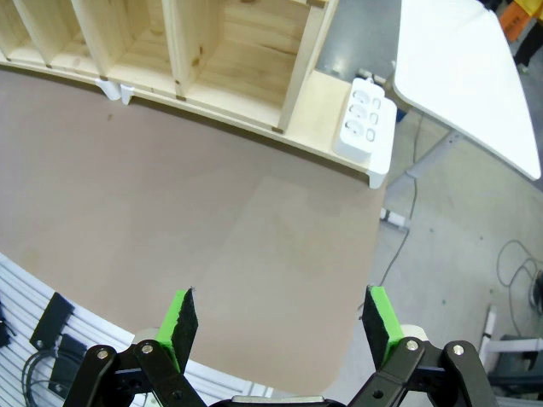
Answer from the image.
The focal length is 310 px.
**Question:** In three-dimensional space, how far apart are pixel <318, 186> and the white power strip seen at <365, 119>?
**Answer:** Roughly 15.6 centimeters.

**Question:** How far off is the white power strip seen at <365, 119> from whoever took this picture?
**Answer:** It's about 54.2 centimeters away.

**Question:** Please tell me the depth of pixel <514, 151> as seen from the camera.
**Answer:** Estimated at 74.5 centimeters.

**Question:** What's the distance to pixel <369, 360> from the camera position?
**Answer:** It's about 132.8 centimeters away.

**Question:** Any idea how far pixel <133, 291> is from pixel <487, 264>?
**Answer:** ~198.6 centimeters

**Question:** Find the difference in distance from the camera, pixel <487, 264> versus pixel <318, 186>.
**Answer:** Around 102.1 centimeters deeper.

